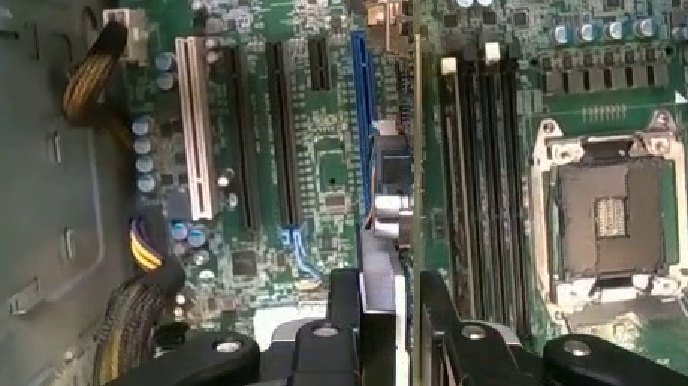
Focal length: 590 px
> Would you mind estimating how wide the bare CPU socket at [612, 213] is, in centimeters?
Approx. 7.6cm
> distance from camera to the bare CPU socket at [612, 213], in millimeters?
Approx. 287mm
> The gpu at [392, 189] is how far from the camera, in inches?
Approx. 5.7in
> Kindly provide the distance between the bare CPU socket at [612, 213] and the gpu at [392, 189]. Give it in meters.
Approx. 0.189m
